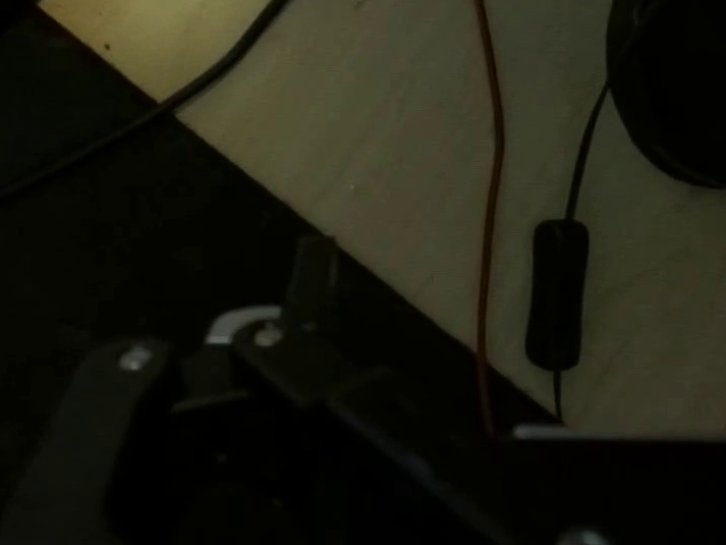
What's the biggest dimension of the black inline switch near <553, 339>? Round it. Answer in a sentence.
It's about 6 centimetres long.

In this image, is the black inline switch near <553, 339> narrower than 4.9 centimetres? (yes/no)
Yes.

